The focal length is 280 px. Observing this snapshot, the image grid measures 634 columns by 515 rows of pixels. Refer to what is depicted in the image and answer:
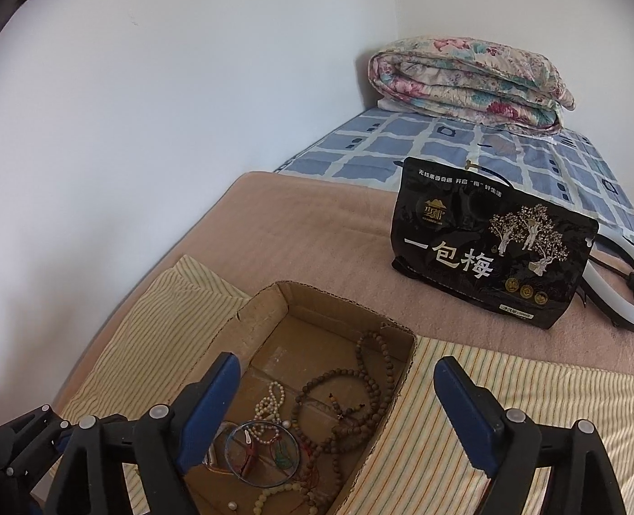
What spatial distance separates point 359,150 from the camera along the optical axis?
27.08 inches

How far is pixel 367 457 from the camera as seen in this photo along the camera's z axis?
0.16m

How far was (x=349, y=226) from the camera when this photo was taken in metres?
0.44

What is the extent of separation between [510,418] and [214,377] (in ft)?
0.34

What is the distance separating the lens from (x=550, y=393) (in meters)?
0.19

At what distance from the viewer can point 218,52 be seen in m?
0.42

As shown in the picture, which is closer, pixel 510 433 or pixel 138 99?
pixel 510 433

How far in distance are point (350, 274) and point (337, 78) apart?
735 mm

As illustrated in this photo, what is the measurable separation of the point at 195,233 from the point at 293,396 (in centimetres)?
36.9

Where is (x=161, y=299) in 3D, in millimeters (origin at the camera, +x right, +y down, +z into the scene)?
(-247, 62, 390)

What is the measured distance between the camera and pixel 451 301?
0.31 m

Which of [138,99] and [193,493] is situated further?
[138,99]

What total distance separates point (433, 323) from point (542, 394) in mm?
158

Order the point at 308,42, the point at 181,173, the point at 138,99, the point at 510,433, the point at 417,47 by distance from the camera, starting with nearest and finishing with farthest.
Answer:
the point at 510,433, the point at 138,99, the point at 181,173, the point at 308,42, the point at 417,47

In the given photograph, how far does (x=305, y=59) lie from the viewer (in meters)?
0.63

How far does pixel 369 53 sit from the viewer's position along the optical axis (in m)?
0.88

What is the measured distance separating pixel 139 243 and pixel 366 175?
46.8cm

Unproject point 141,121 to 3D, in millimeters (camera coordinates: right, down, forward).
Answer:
(-298, -234, 362)

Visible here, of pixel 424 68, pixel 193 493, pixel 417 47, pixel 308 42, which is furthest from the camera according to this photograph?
pixel 424 68

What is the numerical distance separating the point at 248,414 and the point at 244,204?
39.6 cm

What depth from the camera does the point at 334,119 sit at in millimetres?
839

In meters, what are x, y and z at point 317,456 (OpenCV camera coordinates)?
(-0.003, 0.180, 0.208)

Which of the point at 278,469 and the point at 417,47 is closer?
the point at 278,469
